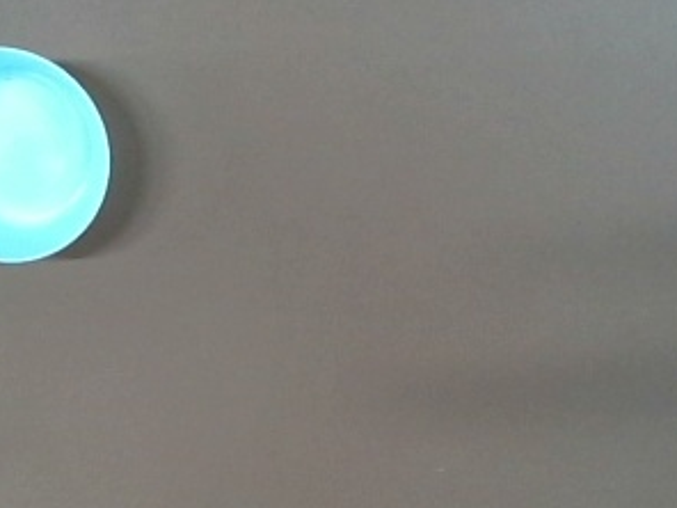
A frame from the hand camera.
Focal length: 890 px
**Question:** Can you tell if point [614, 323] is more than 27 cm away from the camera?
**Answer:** Yep.

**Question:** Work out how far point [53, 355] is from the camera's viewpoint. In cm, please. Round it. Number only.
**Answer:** 56

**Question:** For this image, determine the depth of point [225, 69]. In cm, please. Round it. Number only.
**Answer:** 53

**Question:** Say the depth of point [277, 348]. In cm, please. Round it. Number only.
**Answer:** 57

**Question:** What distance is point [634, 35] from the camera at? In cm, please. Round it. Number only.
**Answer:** 55

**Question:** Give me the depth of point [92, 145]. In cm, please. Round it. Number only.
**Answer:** 52

